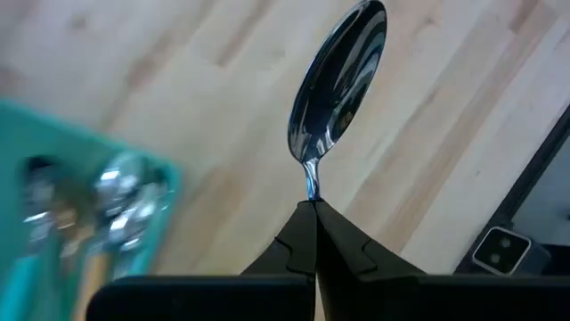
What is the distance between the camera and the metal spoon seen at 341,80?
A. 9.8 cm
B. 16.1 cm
A.
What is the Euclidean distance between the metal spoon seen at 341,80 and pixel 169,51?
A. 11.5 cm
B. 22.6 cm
B.
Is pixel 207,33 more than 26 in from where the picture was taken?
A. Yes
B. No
B.
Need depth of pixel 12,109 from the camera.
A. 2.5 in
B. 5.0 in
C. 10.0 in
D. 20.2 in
C.
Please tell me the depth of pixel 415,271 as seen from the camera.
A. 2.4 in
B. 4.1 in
A.
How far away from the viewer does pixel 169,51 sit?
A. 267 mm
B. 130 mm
A.
